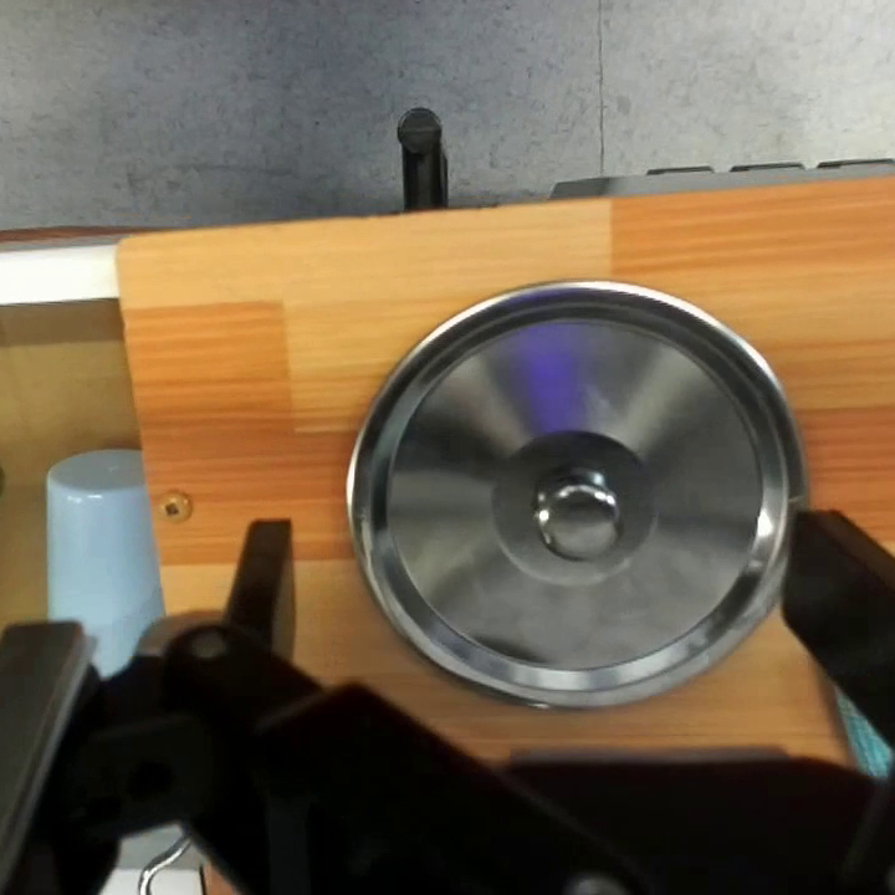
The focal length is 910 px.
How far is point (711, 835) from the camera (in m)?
0.08
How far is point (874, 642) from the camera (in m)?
0.13
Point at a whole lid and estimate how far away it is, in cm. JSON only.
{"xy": [465, 522], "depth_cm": 20.4}
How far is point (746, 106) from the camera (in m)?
0.71
